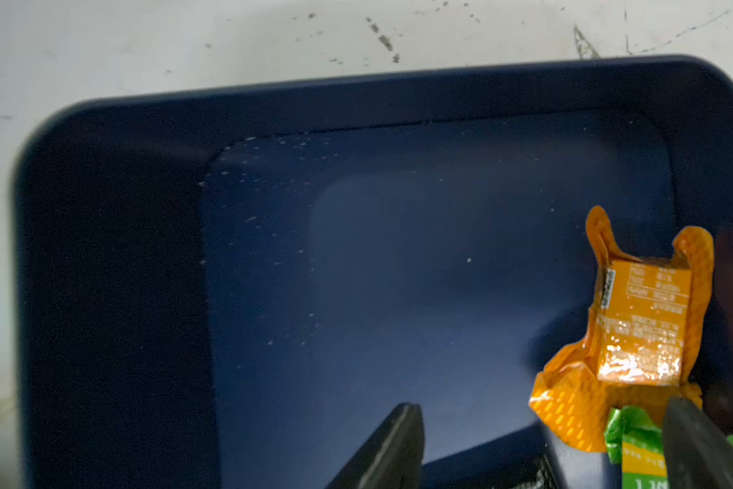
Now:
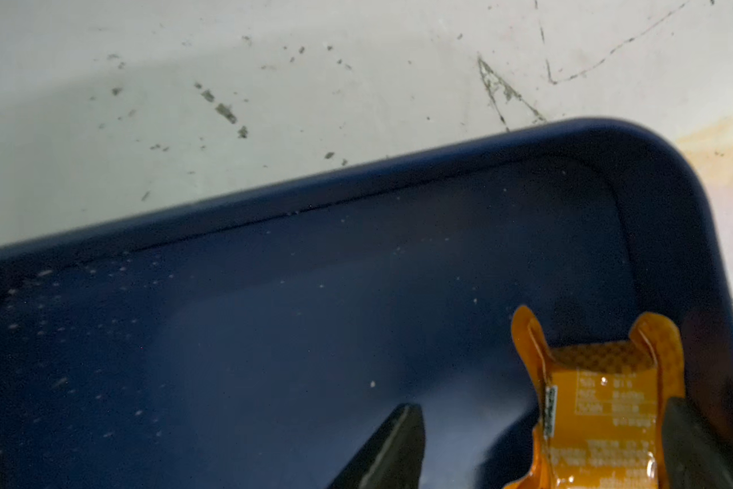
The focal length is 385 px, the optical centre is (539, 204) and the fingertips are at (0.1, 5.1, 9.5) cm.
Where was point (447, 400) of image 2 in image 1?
[524, 282]
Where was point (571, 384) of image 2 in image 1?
[626, 271]
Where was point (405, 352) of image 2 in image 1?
[497, 241]
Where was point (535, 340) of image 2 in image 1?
[601, 237]
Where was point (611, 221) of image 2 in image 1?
[663, 165]
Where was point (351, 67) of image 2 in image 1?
[479, 21]
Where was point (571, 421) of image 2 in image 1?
[622, 299]
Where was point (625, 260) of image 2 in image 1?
[671, 197]
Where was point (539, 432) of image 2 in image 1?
[596, 306]
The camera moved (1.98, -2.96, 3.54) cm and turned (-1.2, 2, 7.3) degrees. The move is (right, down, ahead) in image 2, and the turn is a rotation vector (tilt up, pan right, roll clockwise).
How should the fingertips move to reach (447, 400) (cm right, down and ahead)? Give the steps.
Same point in image 1: (524, 282)
Lens distortion: small
Without the rotation = (524, 282) rotated by (1.2, -2, -7.3) degrees = (520, 276)
Shift in y = 276 - 400 = -124 px
Pixels from centre = 276 - 204 = 72 px
Depth = (focal length * move down - pixels from centre * move ahead) / shift = (385 * (-2.96) - 72 * 3.54) / (-124) = (-1139.6 - 254.88) / (-124) = -1394.48 / (-124) = 11.2 cm
Right of the camera ~ -2.7 cm
Down from the camera ~ 5.4 cm
Offset = (right, down, depth) - fingertips = (-2.7, 5.4, 11.2) - (0.1, 5.1, 9.5) = (-2.8, 0.3, 1.7) cm
Would closing now pinch that exact spot? maybe
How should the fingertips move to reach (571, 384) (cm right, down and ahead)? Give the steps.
Same point in image 1: (626, 271)
Lens distortion: small
Without the rotation = (626, 271) rotated by (1.2, -2, -7.3) degrees = (619, 252)
Shift in y = 252 - 384 = -132 px
Pixels from centre = 252 - 204 = 48 px
Depth = (focal length * move down - pixels from centre * move ahead) / shift = (385 * (-2.96) - 48 * 3.54) / (-132) = (-1139.6 - 169.92) / (-132) = -1309.52 / (-132) = 9.9 cm
Right of the camera ~ 0.8 cm
Down from the camera ~ 4.3 cm
Offset = (right, down, depth) - fingertips = (0.8, 4.3, 9.9) - (0.1, 5.1, 9.5) = (0.7, -0.8, 0.4) cm
Would closing now pinch that exact spot? maybe
